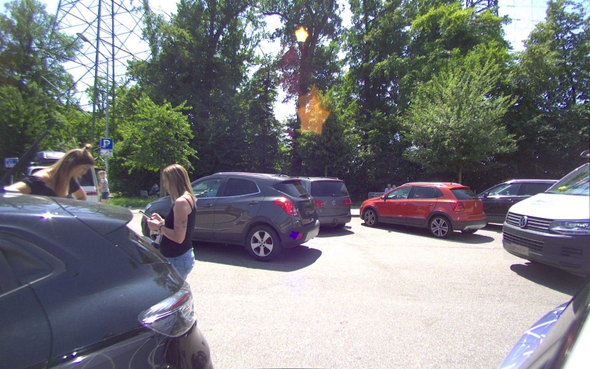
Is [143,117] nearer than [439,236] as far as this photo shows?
No

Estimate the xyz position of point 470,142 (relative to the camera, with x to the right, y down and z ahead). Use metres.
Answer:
(9.63, -1.98, 16.36)

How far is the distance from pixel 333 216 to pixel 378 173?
16804 mm

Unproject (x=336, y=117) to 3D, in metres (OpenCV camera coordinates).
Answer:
(2.72, -3.66, 18.40)

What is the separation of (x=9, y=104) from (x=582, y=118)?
148 ft

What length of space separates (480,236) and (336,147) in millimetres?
10598

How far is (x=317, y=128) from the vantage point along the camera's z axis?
18.5m

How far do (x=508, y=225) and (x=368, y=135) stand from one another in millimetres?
20456

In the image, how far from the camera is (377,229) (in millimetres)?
9504

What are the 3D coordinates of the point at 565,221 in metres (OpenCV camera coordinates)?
(4.00, 0.57, 4.44)

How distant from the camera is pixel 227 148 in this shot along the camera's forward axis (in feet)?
87.8

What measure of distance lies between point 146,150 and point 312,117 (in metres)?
9.85

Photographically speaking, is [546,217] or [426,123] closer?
[546,217]

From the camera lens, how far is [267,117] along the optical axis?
27.3m

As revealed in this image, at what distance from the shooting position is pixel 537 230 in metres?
4.69

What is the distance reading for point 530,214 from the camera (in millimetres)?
4962

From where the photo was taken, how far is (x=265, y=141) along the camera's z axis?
91.4 ft

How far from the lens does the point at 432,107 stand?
21724mm

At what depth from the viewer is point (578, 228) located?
4226mm

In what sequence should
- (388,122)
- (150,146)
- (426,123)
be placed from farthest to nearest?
(388,122) → (426,123) → (150,146)

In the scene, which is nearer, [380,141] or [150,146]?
[150,146]

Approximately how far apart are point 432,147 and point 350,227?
12.2 metres

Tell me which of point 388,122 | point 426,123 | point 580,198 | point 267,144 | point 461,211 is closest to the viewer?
point 580,198
